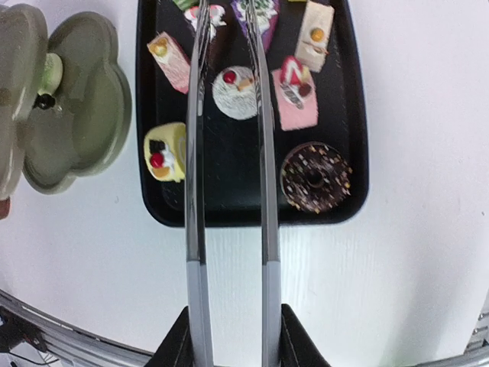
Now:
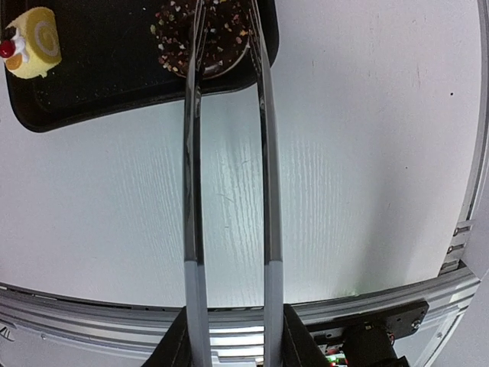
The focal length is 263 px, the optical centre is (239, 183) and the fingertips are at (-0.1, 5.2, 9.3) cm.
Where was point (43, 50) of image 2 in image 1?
[182, 161]
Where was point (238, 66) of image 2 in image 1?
[339, 208]
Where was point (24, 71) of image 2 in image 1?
[166, 178]
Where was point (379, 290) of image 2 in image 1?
[413, 365]
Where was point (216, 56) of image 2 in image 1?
[327, 200]
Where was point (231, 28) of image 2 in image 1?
[341, 182]
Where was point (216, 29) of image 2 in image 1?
[330, 181]
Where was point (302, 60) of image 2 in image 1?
[379, 200]
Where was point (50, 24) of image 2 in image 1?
[185, 138]
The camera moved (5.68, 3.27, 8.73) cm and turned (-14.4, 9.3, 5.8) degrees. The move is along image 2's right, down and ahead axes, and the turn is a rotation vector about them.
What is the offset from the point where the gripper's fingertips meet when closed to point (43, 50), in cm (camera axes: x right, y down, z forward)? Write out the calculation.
In image 1: (182, 161)
Lens distortion: too large to triangulate
Depth by eye ≈ 15.4 cm
Right of the camera ≈ -15.9 cm
Down from the camera ≈ -10.9 cm
Offset = (right, down, depth) − fingertips = (-15.9, -10.9, 15.4) − (-0.1, 5.2, 9.3) = (-15.8, -16.1, 6.1) cm
Between the fingers? no
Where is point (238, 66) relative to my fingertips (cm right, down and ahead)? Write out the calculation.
In image 1: (339, 208)
Lens distortion: too large to triangulate
Depth by eye ≈ 18.2 cm
Right of the camera ≈ -0.1 cm
Down from the camera ≈ -8.7 cm
Offset = (right, down, depth) − fingertips = (-0.1, -8.7, 18.2) − (-0.1, 5.2, 9.3) = (0.0, -13.9, 8.9) cm
Between the fingers? no
